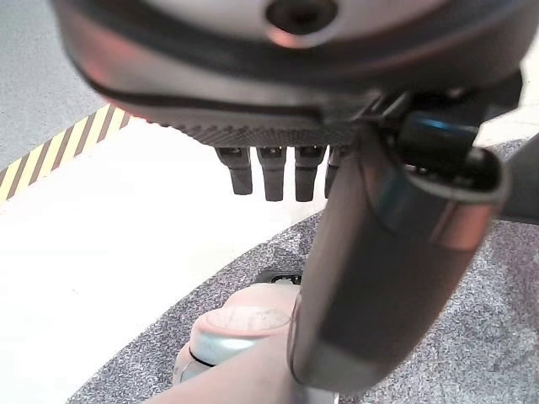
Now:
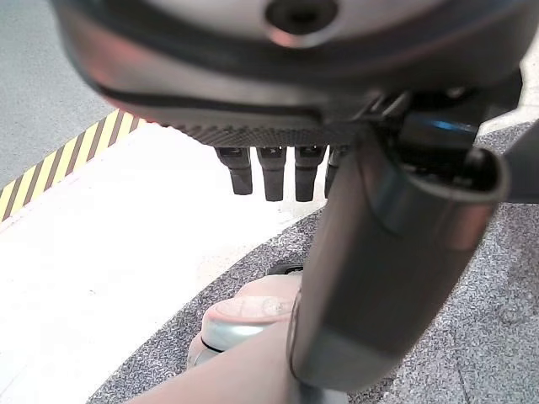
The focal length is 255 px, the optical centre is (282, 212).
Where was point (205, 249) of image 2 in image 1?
[192, 252]
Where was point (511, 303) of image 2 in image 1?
[495, 319]
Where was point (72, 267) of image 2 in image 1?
[55, 265]
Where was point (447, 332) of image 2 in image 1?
[431, 345]
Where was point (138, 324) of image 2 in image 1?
[120, 327]
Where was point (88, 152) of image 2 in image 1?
[76, 147]
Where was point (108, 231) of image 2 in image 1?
[93, 229]
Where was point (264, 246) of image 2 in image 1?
[252, 251]
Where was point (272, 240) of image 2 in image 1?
[261, 246]
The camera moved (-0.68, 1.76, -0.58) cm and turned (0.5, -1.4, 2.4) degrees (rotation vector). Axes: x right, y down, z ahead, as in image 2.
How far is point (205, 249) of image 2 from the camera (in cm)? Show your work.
In image 1: (192, 252)
Lens distortion: small
Corrected for the turn = (192, 252) rotated by (-0.5, 1.4, -2.4) degrees = (201, 258)
Disparity in y = 258 - 249 = 9 px, too small to triangulate
Depth by eye ≈ 53.5 cm
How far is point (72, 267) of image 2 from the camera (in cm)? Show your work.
In image 1: (55, 265)
Lens distortion: small
Corrected for the turn = (55, 265) rotated by (-0.5, 1.4, -2.4) degrees = (68, 275)
Disparity in y = 275 - 267 = 8 px, too small to triangulate
Depth by eye ≈ 55.3 cm
